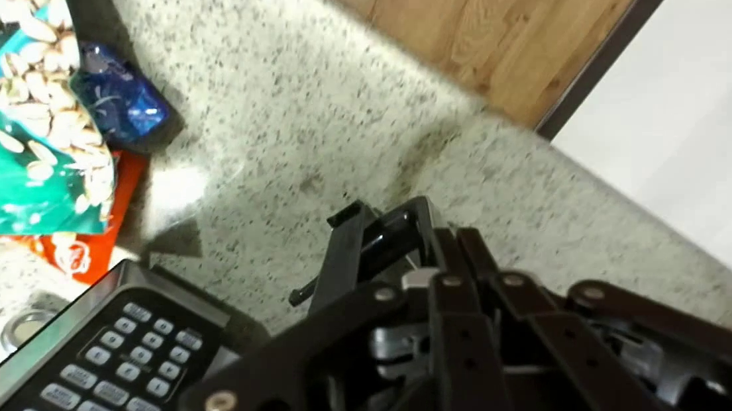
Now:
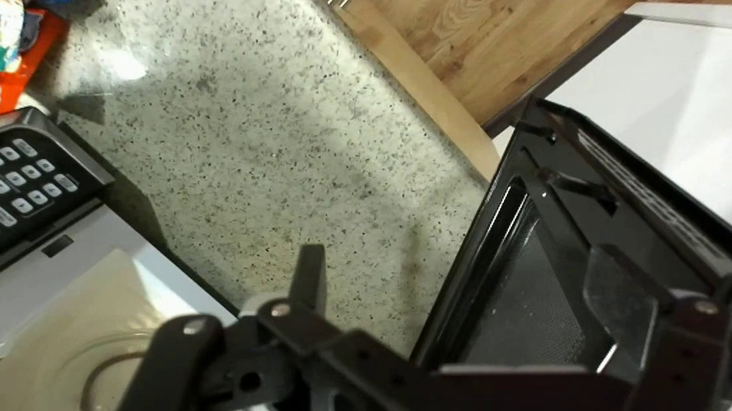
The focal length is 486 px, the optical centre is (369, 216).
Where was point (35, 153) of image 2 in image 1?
[149, 315]
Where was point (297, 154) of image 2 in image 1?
hidden
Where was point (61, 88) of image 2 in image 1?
[149, 229]
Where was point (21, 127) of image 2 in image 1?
[125, 288]
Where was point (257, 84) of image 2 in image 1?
[369, 170]
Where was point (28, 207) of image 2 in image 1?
[164, 387]
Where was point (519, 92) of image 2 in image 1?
[554, 97]
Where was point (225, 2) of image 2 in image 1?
[319, 90]
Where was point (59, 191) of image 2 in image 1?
[186, 354]
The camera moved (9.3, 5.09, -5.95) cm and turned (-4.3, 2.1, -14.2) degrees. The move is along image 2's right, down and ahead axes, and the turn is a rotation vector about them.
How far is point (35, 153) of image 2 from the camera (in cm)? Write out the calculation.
In image 1: (149, 315)
Lens distortion: small
With the camera's turn undone = (149, 315) rotated by (4.3, -2.1, 14.2) degrees = (116, 220)
Shift in x = 116 - 35 = 81 px
Pixels from centre = 116 - 369 = -253 px
Depth = (focal length * move right - pixels from centre * move ahead) / shift = (486 * 9.3 - (-253) * (-5.95)) / 81 = (4519.8 - 1505.35) / 81 = 3014.45 / 81 = 37.2 cm
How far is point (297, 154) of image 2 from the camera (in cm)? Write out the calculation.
In image 1: hidden, so can't triangulate
Depth ≈ 43.3 cm
